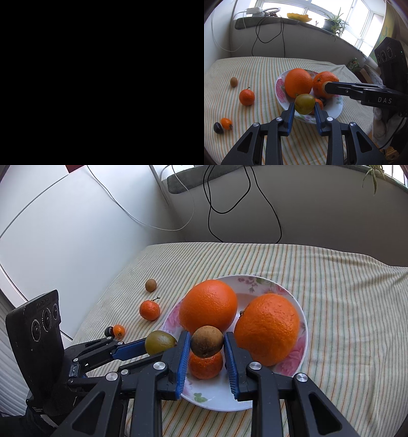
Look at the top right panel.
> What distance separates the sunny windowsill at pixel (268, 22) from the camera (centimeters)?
Around 30.9 cm
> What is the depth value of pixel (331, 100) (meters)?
Around 0.200 m
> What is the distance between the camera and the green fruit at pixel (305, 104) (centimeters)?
Around 10.2 cm
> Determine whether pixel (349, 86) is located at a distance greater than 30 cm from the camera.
No
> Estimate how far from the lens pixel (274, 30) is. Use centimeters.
Around 36.2 cm
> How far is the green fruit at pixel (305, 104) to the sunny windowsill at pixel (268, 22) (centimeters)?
Around 48.6 cm
